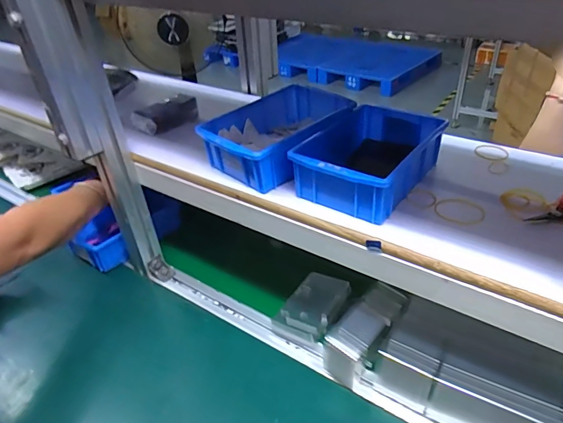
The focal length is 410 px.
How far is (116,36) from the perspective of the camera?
1.511 m

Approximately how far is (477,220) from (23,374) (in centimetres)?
65.2

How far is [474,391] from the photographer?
1.542 feet

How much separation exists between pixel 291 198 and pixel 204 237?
0.535 meters

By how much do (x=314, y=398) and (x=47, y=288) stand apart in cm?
53.6

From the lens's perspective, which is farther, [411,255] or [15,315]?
[15,315]

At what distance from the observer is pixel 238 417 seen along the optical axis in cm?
53.5

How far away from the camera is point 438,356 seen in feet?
1.635

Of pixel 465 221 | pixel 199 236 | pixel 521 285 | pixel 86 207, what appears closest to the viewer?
pixel 521 285

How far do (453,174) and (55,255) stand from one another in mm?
713

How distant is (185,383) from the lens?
1.947 feet

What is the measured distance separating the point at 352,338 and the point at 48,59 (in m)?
0.520

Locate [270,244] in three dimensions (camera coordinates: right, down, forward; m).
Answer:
(-0.027, 0.087, 1.084)

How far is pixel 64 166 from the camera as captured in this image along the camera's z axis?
1049 millimetres

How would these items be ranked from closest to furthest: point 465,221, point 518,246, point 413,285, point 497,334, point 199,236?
point 518,246 < point 465,221 < point 497,334 < point 413,285 < point 199,236

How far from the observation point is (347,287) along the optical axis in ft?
2.196

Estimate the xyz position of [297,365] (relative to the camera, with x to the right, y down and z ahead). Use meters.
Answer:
(0.024, 0.221, 0.592)

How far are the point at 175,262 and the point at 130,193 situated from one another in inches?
13.33

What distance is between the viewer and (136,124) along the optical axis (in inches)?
27.98

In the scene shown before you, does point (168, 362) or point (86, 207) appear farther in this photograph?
point (86, 207)

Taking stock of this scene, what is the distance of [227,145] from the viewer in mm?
528

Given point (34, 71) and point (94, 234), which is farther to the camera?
point (94, 234)

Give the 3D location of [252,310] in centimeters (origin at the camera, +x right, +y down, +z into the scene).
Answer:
(-4.8, 16.6, 69.4)
